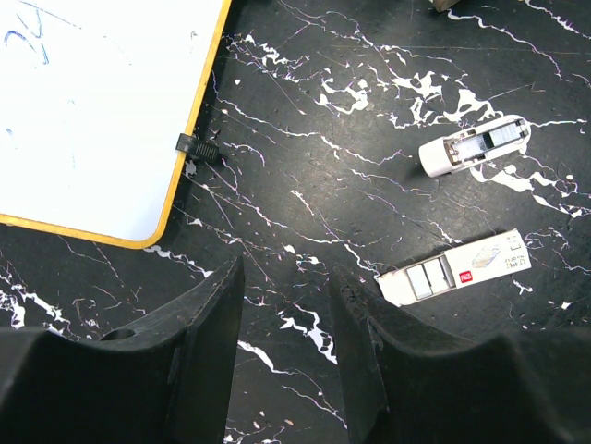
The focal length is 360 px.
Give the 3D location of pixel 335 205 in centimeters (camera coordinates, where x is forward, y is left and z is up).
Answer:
(29.6, -3.8, 1.5)

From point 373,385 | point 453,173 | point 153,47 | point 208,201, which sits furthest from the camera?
point 208,201

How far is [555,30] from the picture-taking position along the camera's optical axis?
0.272m

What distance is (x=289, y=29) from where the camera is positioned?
0.975 ft

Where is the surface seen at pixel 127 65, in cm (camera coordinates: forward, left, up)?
(25.4, 11.4, 11.3)

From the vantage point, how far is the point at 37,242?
0.329 m

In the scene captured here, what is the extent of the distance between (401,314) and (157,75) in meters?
0.250

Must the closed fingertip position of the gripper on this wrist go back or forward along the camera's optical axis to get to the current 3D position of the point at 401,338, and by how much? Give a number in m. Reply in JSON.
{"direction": "back", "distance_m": 0.076}

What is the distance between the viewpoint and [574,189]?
10.76 inches

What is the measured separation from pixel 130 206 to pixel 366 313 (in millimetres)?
230

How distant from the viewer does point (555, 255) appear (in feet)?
0.905

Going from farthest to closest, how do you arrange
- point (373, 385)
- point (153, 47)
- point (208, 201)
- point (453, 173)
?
1. point (208, 201)
2. point (453, 173)
3. point (153, 47)
4. point (373, 385)

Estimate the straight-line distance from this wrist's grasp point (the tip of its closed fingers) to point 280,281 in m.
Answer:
0.156

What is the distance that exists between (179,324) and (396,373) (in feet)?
0.162

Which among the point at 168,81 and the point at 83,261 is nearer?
the point at 168,81

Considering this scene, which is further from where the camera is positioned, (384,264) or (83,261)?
(83,261)

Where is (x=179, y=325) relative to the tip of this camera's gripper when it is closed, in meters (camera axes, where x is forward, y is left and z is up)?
(-0.068, 0.023, -0.004)

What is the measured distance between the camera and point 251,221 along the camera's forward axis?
30.4 centimetres

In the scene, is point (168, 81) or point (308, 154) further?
point (308, 154)

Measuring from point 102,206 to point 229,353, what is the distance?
195 millimetres

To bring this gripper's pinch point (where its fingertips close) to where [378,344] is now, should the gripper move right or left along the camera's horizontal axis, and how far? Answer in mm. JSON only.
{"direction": "right", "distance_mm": 19}

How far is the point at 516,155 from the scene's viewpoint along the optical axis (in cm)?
27.8

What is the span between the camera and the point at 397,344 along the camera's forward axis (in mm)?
66

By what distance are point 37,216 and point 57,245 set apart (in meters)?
0.091

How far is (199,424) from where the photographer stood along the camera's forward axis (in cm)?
8.2

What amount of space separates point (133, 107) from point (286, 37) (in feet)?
0.447

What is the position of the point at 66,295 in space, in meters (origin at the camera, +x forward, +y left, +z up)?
(0.327, 0.203, -0.065)
